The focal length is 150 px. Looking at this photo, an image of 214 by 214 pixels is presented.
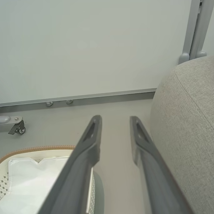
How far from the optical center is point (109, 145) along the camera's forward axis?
597 mm

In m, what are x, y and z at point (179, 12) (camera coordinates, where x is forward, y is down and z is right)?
(0.504, -0.317, 0.243)

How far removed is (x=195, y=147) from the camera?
0.234 metres

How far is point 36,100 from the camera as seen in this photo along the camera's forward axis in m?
0.758

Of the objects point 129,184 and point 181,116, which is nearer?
point 181,116

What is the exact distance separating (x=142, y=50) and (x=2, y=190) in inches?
25.73

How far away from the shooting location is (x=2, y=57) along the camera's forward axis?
61.3 cm

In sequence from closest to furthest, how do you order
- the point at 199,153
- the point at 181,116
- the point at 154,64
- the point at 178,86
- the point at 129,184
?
1. the point at 199,153
2. the point at 181,116
3. the point at 178,86
4. the point at 129,184
5. the point at 154,64

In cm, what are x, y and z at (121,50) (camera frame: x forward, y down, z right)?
(59.2, -21.7, 5.8)

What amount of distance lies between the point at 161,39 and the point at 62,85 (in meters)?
0.452

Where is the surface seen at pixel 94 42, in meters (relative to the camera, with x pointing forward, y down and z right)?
(0.573, -0.240, -0.047)

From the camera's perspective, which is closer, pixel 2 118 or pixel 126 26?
pixel 126 26

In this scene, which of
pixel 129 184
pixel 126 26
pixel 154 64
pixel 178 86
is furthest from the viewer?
pixel 154 64

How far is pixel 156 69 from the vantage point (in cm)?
64.3

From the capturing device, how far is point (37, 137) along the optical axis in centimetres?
68.0

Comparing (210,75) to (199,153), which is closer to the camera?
(199,153)

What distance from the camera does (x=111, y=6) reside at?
497 millimetres

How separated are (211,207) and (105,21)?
559mm

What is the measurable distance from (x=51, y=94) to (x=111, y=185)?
48.4 cm

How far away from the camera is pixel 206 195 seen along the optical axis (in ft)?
0.653

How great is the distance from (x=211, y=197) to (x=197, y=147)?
67 mm

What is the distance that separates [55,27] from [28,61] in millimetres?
186

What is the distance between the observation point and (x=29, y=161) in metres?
0.467
